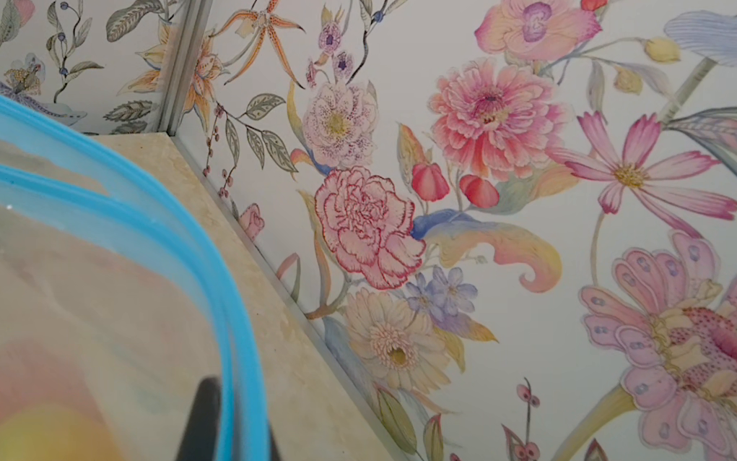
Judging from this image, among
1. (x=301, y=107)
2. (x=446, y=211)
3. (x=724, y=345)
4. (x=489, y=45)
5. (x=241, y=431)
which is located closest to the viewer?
(x=241, y=431)

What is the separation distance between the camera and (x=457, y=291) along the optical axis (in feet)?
1.811

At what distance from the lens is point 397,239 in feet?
1.912

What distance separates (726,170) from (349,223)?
0.341m

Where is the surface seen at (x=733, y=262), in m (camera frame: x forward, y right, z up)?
(0.422, 0.239, -0.013)

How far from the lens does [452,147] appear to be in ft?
1.703

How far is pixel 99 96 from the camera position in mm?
713

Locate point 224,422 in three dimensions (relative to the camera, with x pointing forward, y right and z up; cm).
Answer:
(8.6, -2.5, -3.0)

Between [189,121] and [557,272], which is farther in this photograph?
[189,121]

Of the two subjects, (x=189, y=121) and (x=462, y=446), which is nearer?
(x=462, y=446)

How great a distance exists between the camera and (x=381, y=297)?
612mm

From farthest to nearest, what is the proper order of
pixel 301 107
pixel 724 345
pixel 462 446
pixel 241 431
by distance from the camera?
1. pixel 301 107
2. pixel 462 446
3. pixel 724 345
4. pixel 241 431

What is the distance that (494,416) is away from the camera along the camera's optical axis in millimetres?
555

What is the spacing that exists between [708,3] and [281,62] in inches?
17.12

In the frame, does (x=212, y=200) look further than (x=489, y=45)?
Yes

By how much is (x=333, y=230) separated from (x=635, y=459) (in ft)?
1.080

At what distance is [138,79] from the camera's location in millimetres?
743

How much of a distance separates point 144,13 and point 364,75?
1.292 ft

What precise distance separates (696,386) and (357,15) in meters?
0.420

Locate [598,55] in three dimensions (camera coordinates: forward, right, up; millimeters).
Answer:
(432, 177, 133)

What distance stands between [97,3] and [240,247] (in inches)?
16.04

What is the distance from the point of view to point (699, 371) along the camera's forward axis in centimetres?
45.1

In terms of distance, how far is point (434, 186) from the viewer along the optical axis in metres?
0.543
